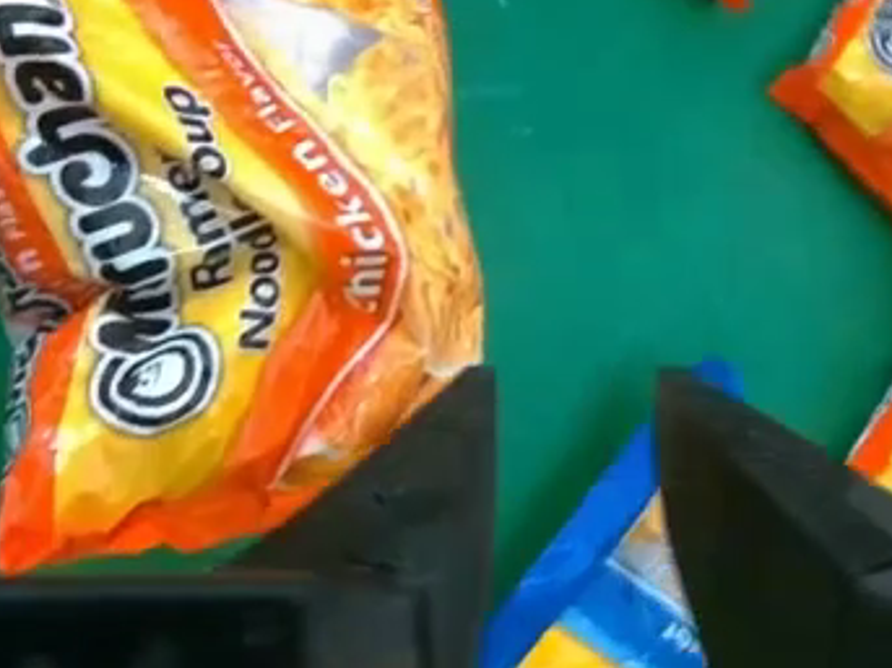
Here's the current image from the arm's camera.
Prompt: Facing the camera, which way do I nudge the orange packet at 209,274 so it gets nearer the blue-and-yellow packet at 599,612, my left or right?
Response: left

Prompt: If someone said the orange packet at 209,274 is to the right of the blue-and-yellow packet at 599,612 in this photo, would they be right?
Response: no

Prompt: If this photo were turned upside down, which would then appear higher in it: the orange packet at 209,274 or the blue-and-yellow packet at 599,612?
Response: the blue-and-yellow packet

